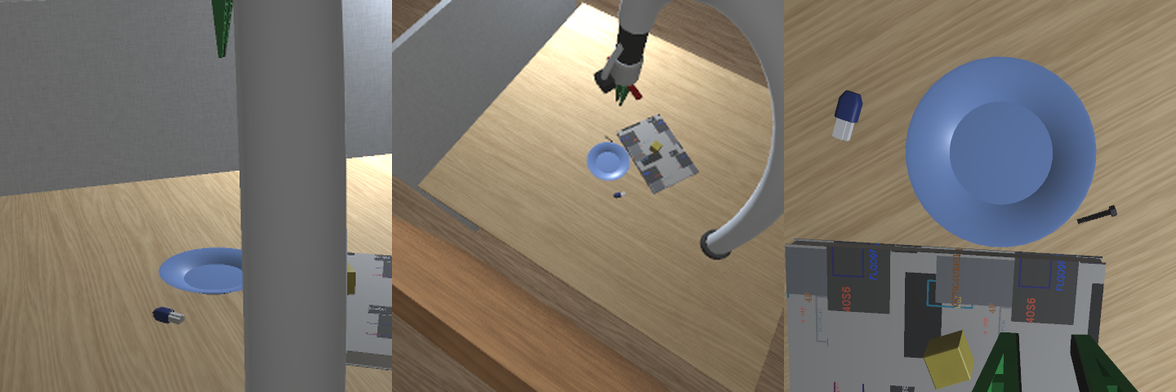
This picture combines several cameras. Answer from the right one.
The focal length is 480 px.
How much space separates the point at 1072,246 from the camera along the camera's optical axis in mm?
386

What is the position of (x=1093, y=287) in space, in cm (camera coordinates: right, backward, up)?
(8.9, -37.4, -7.1)

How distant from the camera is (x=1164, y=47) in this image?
351mm

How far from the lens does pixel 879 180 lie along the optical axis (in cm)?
38.8

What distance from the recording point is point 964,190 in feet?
1.244

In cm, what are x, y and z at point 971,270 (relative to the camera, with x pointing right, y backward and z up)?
(-0.6, -37.9, -5.8)

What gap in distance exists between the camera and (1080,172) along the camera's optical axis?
14.20 inches

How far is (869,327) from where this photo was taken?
394mm

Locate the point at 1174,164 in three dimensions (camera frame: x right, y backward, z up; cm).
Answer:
(15.0, -36.7, 2.4)

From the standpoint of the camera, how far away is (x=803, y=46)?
0.372 meters

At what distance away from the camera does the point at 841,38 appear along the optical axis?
369 mm

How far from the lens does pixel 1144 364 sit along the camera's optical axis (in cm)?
40.0
